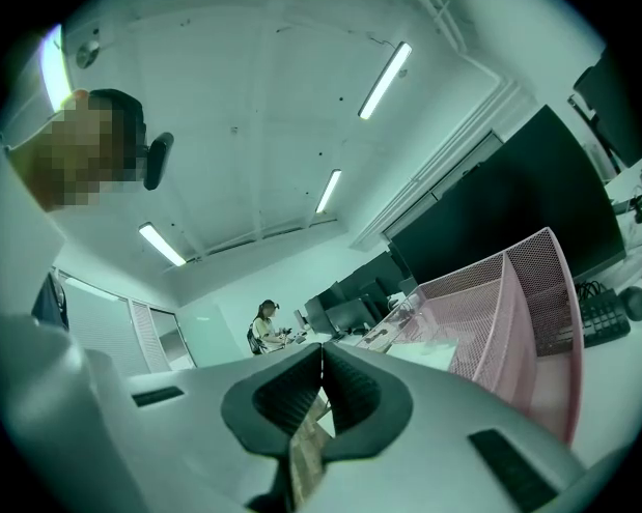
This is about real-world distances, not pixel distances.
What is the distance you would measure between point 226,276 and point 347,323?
2.84 metres

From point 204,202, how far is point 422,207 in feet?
13.37

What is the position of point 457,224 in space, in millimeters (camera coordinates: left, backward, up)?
(-300, -274, 73)

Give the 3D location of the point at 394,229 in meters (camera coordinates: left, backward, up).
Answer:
(-1.793, -3.572, 0.665)

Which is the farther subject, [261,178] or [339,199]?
[339,199]

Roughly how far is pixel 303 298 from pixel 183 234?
8.847 feet

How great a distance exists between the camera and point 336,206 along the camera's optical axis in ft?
14.11

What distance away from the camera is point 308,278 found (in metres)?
3.51

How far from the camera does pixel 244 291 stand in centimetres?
301.6

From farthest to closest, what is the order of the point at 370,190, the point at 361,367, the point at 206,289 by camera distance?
the point at 370,190
the point at 206,289
the point at 361,367

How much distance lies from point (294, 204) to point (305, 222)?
65.8cm

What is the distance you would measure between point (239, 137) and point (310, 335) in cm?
267.0

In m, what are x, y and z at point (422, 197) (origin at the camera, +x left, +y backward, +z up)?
(-2.084, -2.771, 1.232)

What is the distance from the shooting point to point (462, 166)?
1943mm

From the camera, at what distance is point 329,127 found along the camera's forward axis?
2124 millimetres

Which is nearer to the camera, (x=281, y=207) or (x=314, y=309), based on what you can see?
(x=314, y=309)

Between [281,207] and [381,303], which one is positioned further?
[281,207]

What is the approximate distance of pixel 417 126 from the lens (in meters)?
1.99

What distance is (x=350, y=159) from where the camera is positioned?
9.284 feet

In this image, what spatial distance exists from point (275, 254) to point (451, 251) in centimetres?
354.1

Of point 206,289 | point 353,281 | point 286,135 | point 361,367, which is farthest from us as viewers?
point 206,289

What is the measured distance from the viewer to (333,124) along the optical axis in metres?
2.10

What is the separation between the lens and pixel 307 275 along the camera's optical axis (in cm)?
353.1
